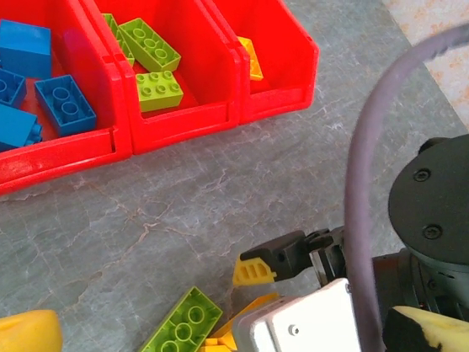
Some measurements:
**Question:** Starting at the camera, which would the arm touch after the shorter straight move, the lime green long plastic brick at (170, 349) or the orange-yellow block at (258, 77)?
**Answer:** the lime green long plastic brick

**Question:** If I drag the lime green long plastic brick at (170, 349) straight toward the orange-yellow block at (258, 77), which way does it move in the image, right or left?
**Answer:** right

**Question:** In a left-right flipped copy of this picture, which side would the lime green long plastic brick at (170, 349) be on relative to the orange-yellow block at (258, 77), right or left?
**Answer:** right

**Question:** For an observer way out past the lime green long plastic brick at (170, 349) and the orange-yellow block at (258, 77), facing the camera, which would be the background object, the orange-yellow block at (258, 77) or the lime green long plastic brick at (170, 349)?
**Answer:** the lime green long plastic brick

